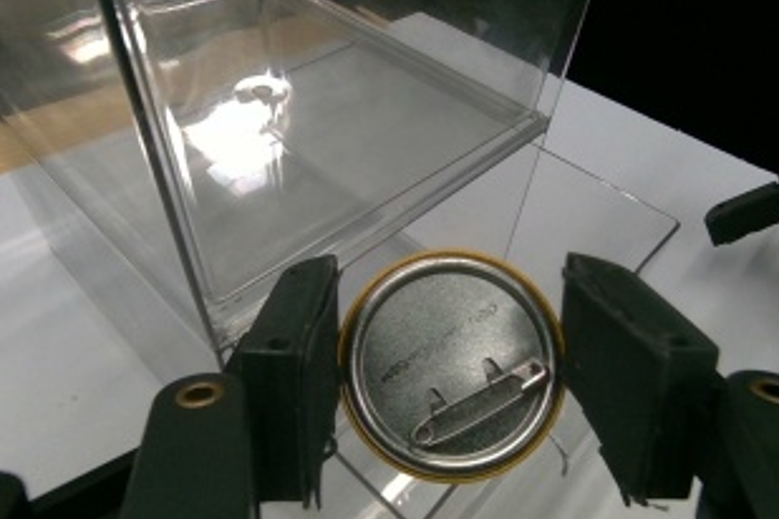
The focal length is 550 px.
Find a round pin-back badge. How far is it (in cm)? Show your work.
Pixel: (447, 366)
Endpoints: (453, 250), (453, 482)
Size in pixels = 482 - 250 = 232 px
Real size: about 4.2 cm
Distance = focal length * real size / size in pixels = 550 * 4.2 / 232 = 10.0 cm
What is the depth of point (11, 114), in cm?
17.4
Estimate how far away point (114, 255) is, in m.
0.170
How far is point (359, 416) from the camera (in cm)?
9.8
